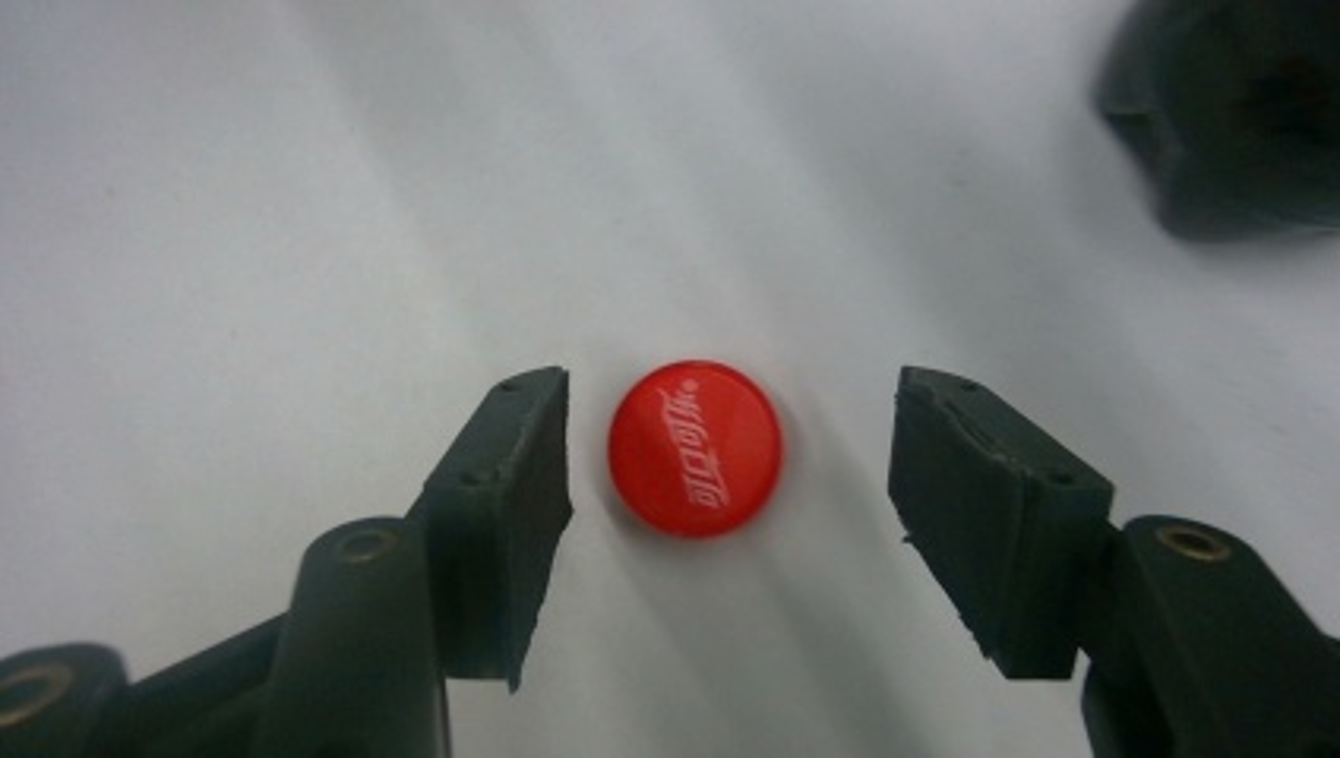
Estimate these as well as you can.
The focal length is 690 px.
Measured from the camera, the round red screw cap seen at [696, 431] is 12.1 cm away.
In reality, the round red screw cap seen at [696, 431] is 3.1 cm wide.
